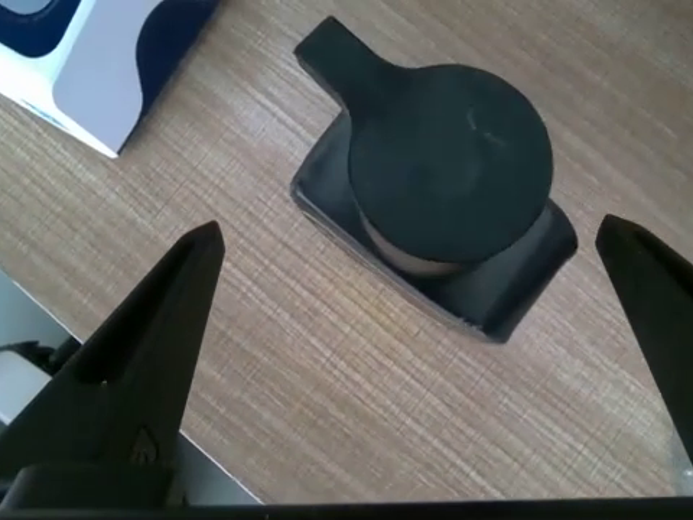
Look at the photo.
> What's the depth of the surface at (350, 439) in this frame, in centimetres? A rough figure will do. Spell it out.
twenty centimetres
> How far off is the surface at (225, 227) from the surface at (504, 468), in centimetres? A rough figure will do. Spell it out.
sixteen centimetres
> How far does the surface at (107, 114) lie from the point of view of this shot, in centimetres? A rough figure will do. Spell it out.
twenty centimetres
